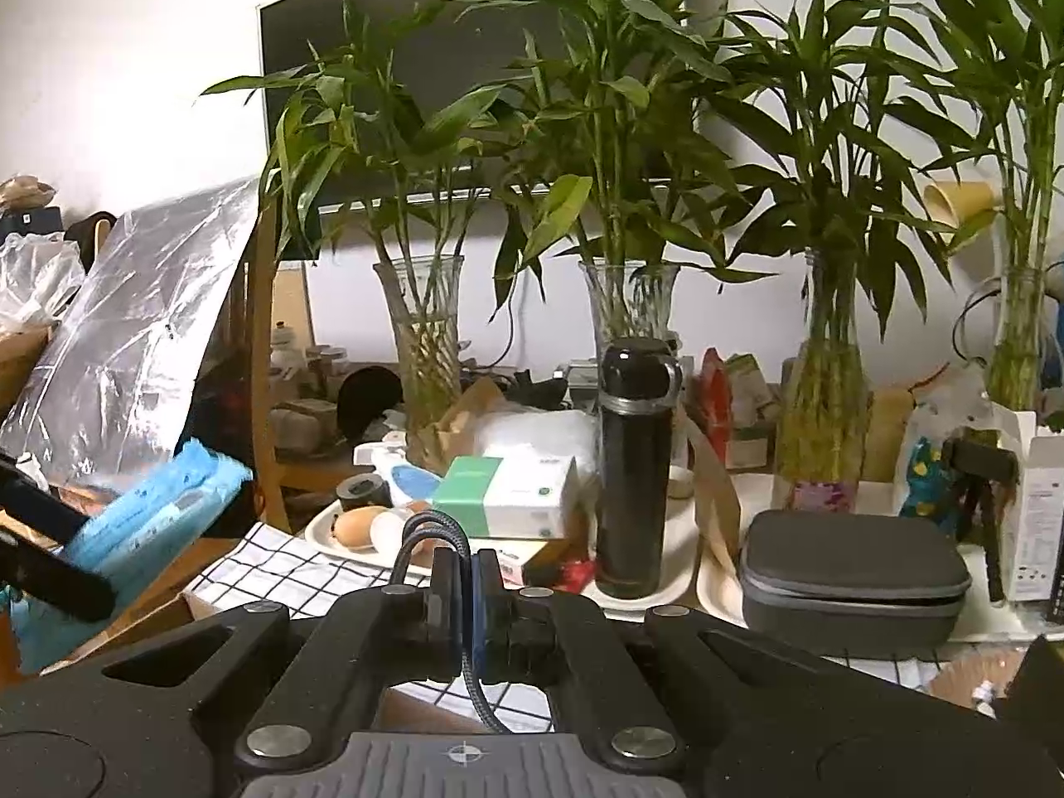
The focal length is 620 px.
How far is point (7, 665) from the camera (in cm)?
84.2
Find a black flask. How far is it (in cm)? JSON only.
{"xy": [640, 379], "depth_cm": 49.6}
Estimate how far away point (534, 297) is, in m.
1.283
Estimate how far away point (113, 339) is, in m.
0.884
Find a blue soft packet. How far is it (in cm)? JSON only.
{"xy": [129, 544], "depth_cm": 21.7}
